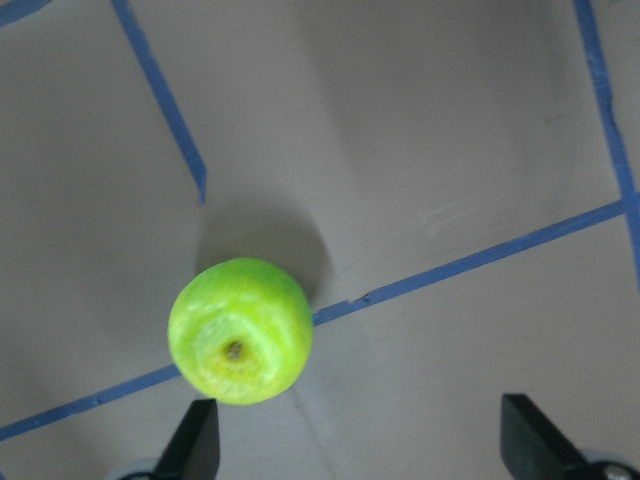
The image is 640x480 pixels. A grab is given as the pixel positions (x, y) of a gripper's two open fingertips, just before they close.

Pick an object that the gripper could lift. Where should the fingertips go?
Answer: [[170, 298], [317, 344]]

